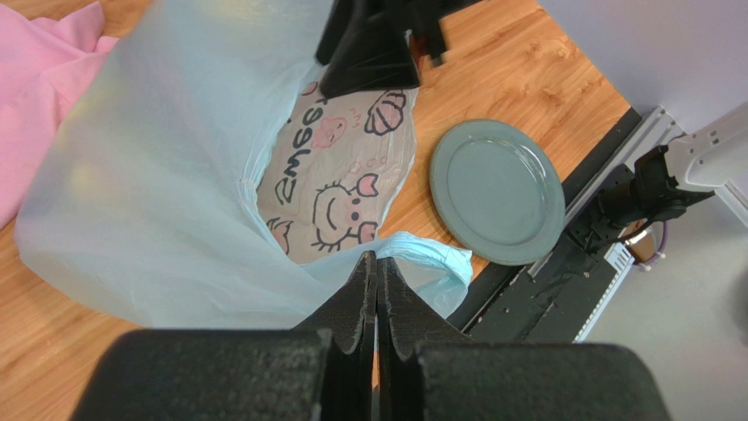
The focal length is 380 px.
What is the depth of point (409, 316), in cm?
8.8
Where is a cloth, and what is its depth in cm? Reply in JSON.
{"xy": [53, 51], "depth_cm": 40.1}
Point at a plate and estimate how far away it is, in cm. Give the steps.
Location: (497, 192)
Edges: (443, 137), (552, 247)
Apparent size = √((552 − 443)² + (247 − 137)²) = 155 px
Real size ≈ 21.9 cm
Distance = focal length × real size / apparent size = 380 × 21.9 / 155 = 53.7 cm
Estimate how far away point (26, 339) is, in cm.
34.0
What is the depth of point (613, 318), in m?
0.55
